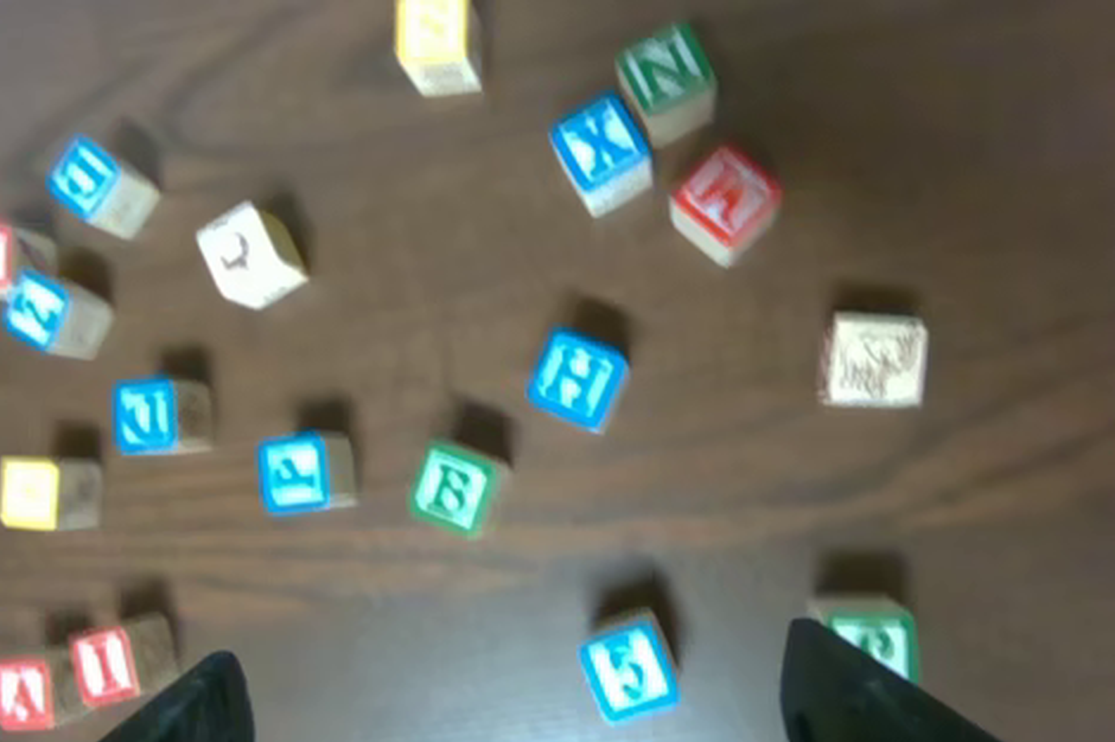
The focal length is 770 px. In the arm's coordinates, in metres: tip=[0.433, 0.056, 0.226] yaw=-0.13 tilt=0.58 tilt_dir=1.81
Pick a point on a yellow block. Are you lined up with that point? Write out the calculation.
Yellow block: pixel (29, 475)
Going straight down, the gripper lands at: (623, 565)
Gap right in the image ≈ -0.270 m
Gap up in the image ≈ 0.035 m
Image right, in the arm's axes = (cos(yaw), sin(yaw)) = (cos(-0.13), sin(-0.13)) = (0.992, -0.130)
Image up, in the arm's axes = (-sin(yaw), cos(yaw)) = (0.130, 0.992)
Move = gap right × image right + gap up × image up = -0.270 × (0.992, -0.130) + 0.035 × (0.130, 0.992) = (-0.263, 0.070) m
Target = tip + move = (0.433, 0.056) + (-0.263, 0.070) = (0.170, 0.126) m
Length of the move = √((-0.263)² + 0.070²) = 0.272 m
Lined up (within 0.02 m)? 0.272 ≥ 0.02, so no
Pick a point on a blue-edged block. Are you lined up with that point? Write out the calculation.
Blue-edged block: pixel (582, 366)
Going straight down, the gripper lands at: (623, 565)
Gap right in the image ≈ -0.013 m
Gap up in the image ≈ 0.078 m
Image right, in the arm's axes = (cos(yaw), sin(yaw)) = (cos(-0.13), sin(-0.13)) = (0.992, -0.130)
Image up, in the arm's axes = (-sin(yaw), cos(yaw)) = (0.130, 0.992)
Move = gap right × image right + gap up × image up = -0.013 × (0.992, -0.130) + 0.078 × (0.130, 0.992) = (-0.003, 0.079) m
Target = tip + move = (0.433, 0.056) + (-0.003, 0.079) = (0.430, 0.135) m
Length of the move = √((-0.003)² + 0.079²) = 0.079 m
Lined up (within 0.02 m)? 0.079 ≥ 0.02, so no
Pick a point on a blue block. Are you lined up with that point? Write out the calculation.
Blue block: pixel (599, 141)
Going straight down, the gripper lands at: (623, 565)
Gap right in the image ≈ -0.006 m
Gap up in the image ≈ 0.168 m
Image right, in the arm's axes = (cos(yaw), sin(yaw)) = (cos(-0.13), sin(-0.13)) = (0.992, -0.130)
Image up, in the arm's axes = (-sin(yaw), cos(yaw)) = (0.130, 0.992)
Move = gap right × image right + gap up × image up = -0.006 × (0.992, -0.130) + 0.168 × (0.130, 0.992) = (0.016, 0.167) m
Target = tip + move = (0.433, 0.056) + (0.016, 0.167) = (0.449, 0.223) m
Length of the move = √(0.016² + 0.167²) = 0.168 m
Lined up (within 0.02 m)? 0.168 ≥ 0.02, so no
